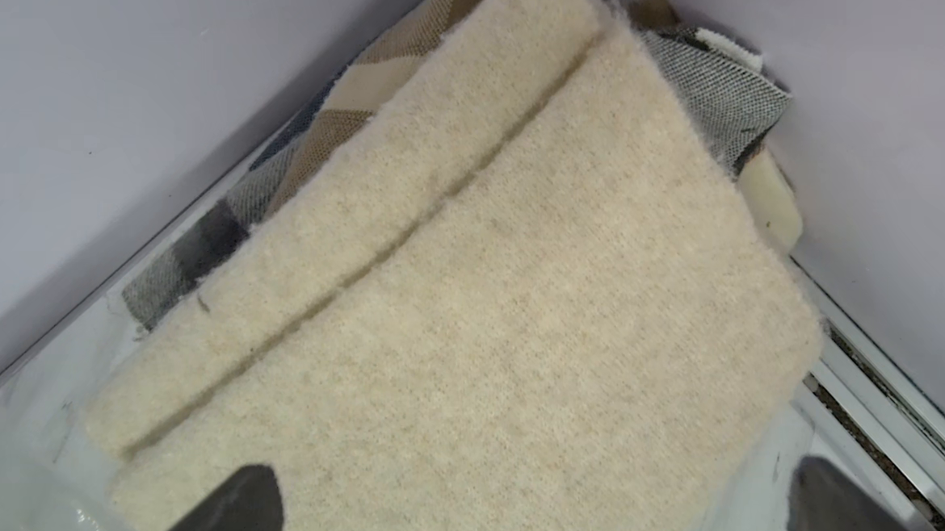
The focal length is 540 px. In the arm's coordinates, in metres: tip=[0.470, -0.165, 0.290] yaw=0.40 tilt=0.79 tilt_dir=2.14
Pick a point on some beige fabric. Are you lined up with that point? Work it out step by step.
Beige fabric: at (501, 423)
Spot straight below the gripper: (584, 425)
Offset right in the image ~ -0.033 m
Offset up in the image ~ 0.001 m
Image right, in the arm's axes = (cos(yaw), sin(yaw)) = (cos(0.40), sin(0.40)) = (0.921, 0.389)
Image up, in the arm's axes = (-sin(yaw), cos(yaw)) = (-0.389, 0.921)
Move = offset right * image right + offset up * image up = -0.033 * (0.921, 0.389) + 0.001 * (-0.389, 0.921) = (-0.031, -0.012) m
Goal = tip + move = (0.470, -0.165) + (-0.031, -0.012) = (0.439, -0.177) m
Distance to move = sqrt((-0.031)**2 + (-0.012)**2) = 0.033 m
Lined up (within 0.02 m)? 0.033 >= 0.02, so no
